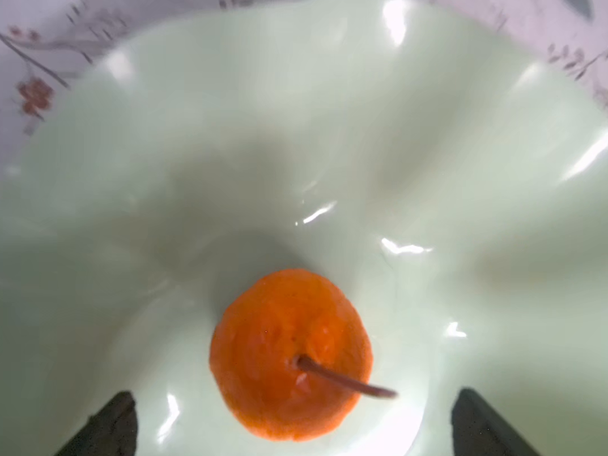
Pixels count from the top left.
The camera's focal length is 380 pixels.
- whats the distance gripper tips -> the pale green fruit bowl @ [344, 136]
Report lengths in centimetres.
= 8.0
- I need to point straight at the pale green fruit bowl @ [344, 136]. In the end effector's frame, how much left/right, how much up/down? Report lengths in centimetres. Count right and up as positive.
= [1.9, 4.6]
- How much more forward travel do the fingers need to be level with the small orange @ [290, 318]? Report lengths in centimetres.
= 2.6
